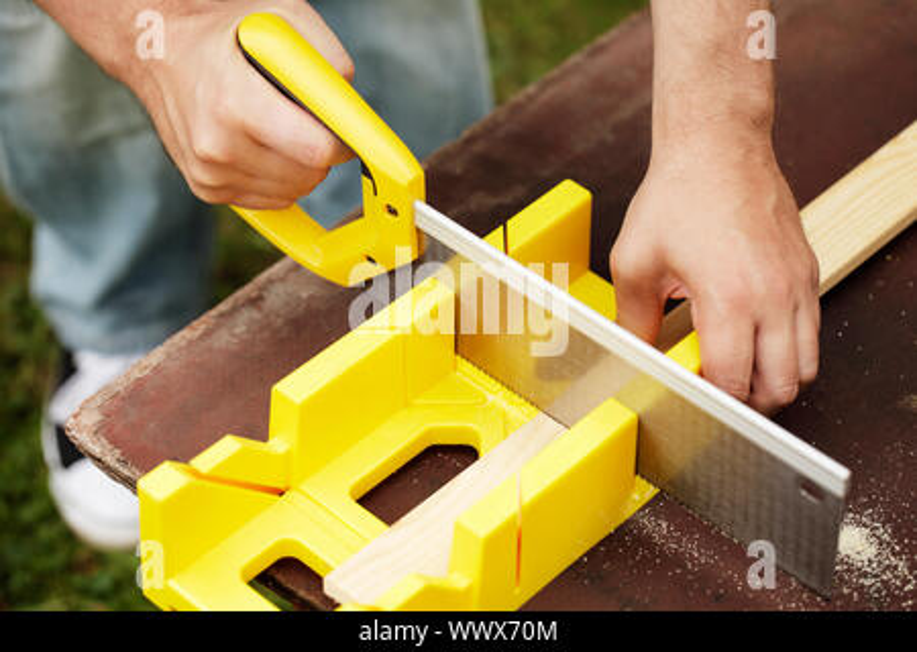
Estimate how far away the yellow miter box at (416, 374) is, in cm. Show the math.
Endpoints: (155, 603), (610, 286)
Physical size ≈ 27.1 cm
Size in the image = sqrt((610 - 155)^2 + (603 - 286)^2) = 555 px
Focal length ≈ 2430 px
Distance from the camera = focal length * physical size / size in the image = 2430 * 27.1 / 555 = 118.7 cm
